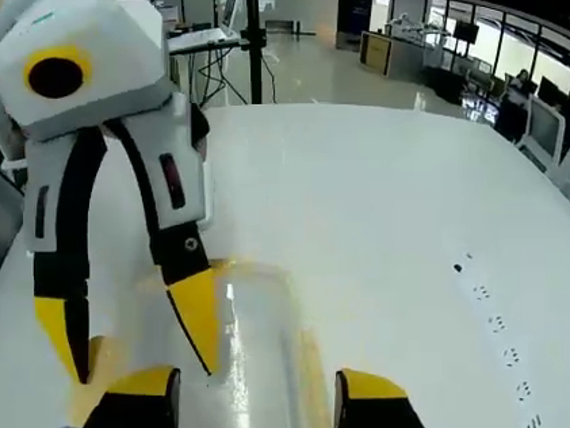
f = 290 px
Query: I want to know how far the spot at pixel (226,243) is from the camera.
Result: That's 29.9 centimetres.
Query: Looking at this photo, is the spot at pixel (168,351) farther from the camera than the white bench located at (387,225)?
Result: nope
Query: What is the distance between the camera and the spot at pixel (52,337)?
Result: Depth: 9.8 centimetres.
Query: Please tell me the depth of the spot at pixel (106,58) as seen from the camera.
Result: I'd estimate 8.0 centimetres.
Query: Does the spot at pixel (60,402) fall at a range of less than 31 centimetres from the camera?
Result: yep
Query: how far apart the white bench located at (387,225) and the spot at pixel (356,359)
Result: Approximately 18.0 centimetres.
